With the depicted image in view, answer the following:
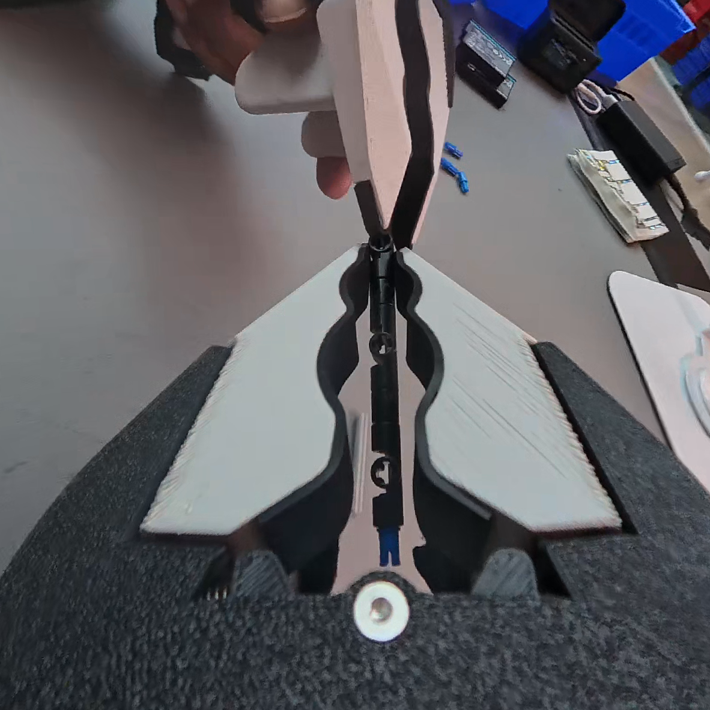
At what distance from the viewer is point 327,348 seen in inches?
3.81

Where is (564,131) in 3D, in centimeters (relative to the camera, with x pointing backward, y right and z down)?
(-45.5, 21.6, -23.0)

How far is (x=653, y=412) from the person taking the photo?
0.32 m

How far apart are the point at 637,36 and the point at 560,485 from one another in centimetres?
72.0

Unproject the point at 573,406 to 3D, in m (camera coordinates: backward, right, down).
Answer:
(-0.082, 0.038, 0.008)

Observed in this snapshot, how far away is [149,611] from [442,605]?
33 millimetres

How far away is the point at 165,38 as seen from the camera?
0.21m

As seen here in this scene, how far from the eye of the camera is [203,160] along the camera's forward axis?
0.23m

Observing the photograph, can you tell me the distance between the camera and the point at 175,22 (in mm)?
187

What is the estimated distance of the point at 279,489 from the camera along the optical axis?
72 mm

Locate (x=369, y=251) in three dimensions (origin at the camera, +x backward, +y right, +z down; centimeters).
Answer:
(-13.8, 0.5, -3.1)

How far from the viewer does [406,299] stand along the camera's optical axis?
0.12m

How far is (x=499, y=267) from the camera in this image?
1.008 feet

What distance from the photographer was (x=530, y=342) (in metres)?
0.10
